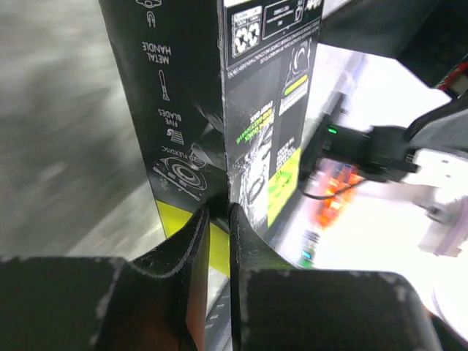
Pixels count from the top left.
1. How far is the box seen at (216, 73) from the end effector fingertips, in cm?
About 7.5cm.
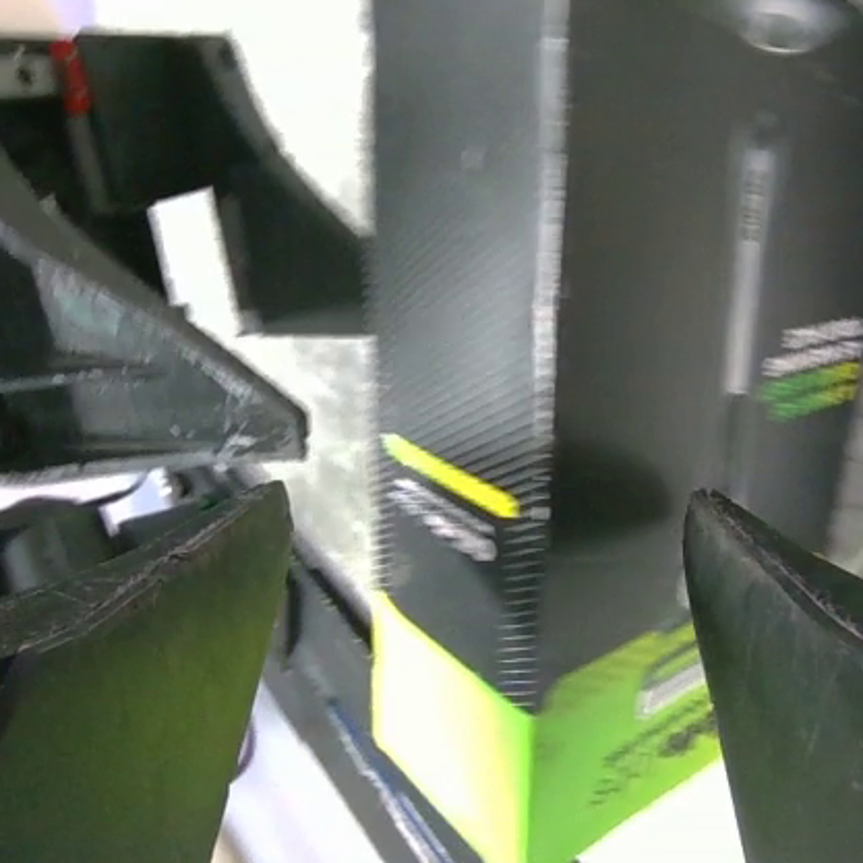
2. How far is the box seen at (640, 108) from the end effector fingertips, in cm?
About 7.3cm.
